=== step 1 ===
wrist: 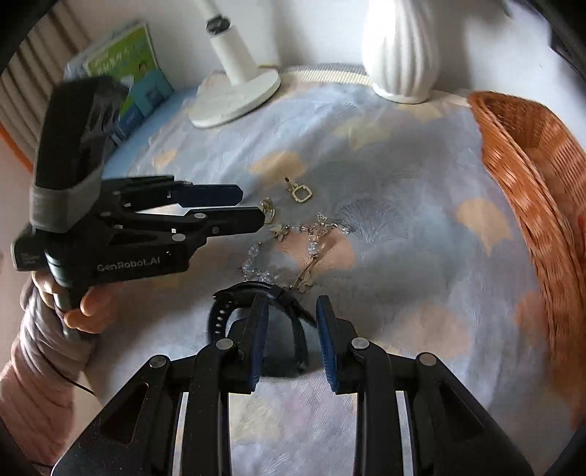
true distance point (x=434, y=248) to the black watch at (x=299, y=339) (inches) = 4
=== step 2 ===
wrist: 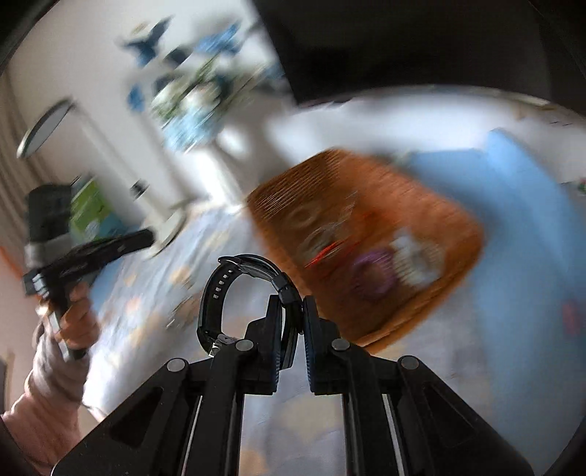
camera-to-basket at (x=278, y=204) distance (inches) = 14
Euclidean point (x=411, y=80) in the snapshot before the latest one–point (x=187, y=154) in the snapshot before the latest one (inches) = 11
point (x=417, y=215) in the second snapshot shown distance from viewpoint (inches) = 10
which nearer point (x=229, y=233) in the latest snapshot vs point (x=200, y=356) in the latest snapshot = point (x=200, y=356) in the latest snapshot
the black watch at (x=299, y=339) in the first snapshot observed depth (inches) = 5
